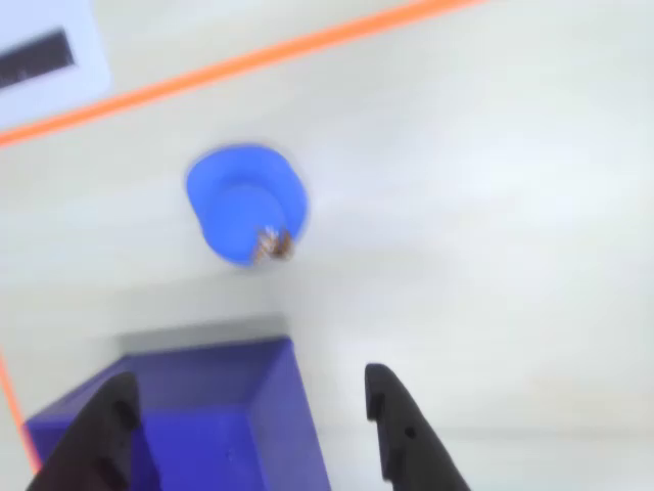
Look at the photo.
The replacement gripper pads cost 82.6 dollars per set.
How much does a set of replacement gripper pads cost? A set of replacement gripper pads costs 82.6 dollars.
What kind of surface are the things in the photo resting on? A pale, light-coloured flat surface
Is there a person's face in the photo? No, there isn't.
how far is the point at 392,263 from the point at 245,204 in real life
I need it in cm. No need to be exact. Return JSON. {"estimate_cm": 10}
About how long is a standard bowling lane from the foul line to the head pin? It is 60 feet, or about 18.3 metres, long.
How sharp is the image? The image is quite blurry, with soft edges throughout.
